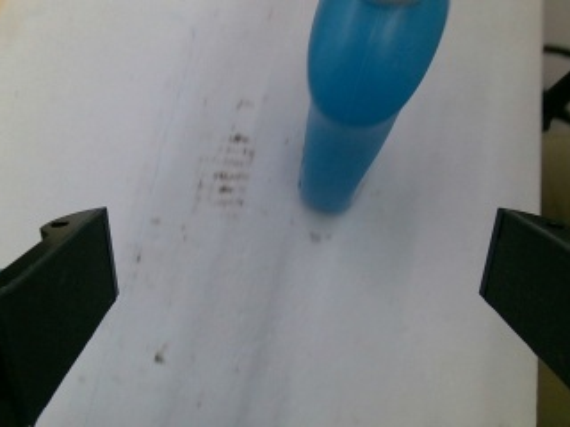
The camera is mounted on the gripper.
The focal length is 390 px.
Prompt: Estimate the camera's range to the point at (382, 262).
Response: 29.1 cm

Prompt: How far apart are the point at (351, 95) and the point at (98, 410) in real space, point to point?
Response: 26.5 cm

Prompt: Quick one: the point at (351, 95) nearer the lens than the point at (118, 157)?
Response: yes

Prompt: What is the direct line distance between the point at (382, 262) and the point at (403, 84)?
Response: 16.1 cm

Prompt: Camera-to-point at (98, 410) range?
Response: 26.3 cm

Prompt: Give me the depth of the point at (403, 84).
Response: 15.9 cm

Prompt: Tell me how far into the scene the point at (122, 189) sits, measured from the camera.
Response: 30.9 cm

